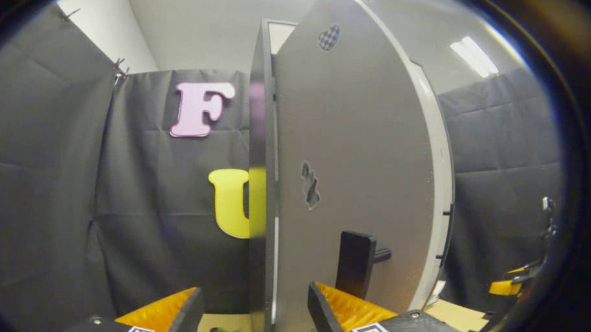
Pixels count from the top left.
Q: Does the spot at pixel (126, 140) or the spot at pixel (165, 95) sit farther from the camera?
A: The spot at pixel (165, 95)
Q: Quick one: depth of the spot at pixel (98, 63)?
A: About 55.5 centimetres
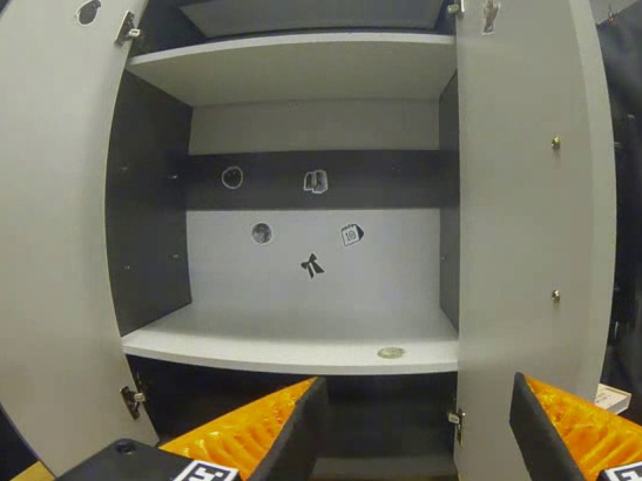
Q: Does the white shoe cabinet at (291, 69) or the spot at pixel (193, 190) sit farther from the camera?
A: The spot at pixel (193, 190)
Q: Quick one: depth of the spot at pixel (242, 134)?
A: About 70.2 centimetres
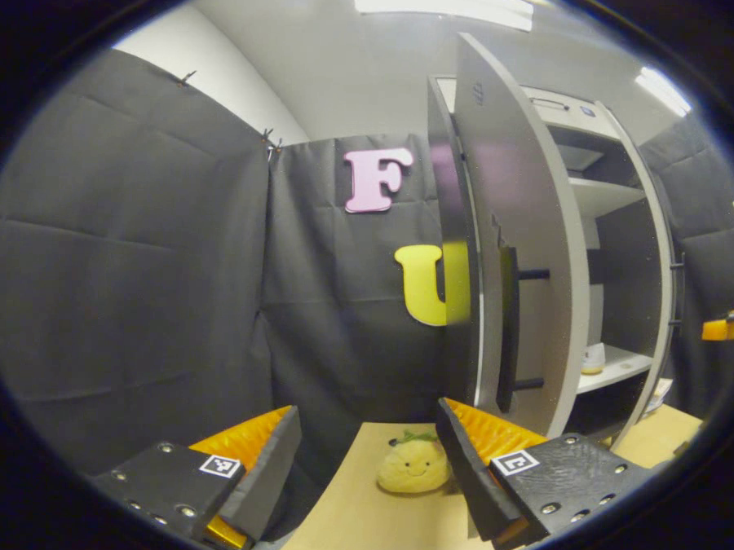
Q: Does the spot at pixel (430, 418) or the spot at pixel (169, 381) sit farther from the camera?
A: The spot at pixel (430, 418)
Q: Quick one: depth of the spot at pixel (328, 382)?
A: About 98.8 centimetres
